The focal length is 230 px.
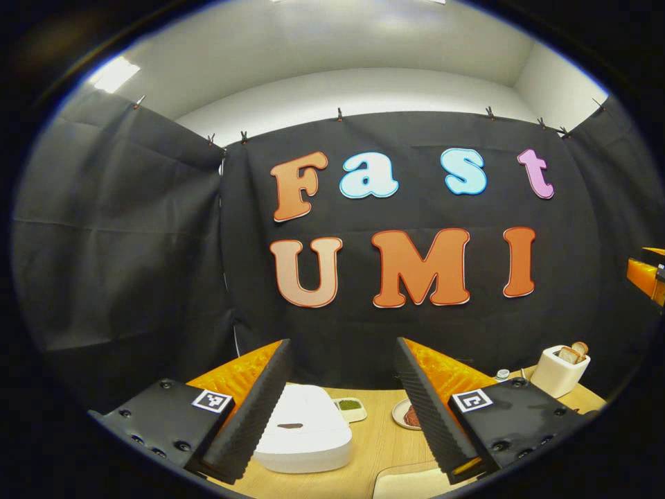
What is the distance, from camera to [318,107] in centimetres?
97.8

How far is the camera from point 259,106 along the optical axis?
1.056m

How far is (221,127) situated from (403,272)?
1.415 metres

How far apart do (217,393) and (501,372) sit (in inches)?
26.21

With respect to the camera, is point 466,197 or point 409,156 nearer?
point 466,197

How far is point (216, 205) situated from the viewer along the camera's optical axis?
100.6cm

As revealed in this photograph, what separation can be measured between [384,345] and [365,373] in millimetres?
175

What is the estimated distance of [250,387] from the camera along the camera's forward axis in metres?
0.081

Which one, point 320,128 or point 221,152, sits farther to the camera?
point 221,152

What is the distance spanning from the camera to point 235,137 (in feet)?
3.484

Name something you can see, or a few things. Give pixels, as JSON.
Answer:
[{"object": "white rice cooker", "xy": [306, 430]}, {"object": "white toaster", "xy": [560, 371]}, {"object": "wooden table", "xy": [376, 443]}]

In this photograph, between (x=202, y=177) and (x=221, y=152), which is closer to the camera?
(x=202, y=177)

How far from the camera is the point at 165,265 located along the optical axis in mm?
662

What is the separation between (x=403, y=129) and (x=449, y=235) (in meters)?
0.541

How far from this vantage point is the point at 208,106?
3.859 feet

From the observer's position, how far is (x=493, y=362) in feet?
1.839

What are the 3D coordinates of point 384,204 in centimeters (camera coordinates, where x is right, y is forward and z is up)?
(19.1, 78.3, 18.7)

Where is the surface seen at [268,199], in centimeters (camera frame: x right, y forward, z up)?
(-29.5, 96.1, 26.0)
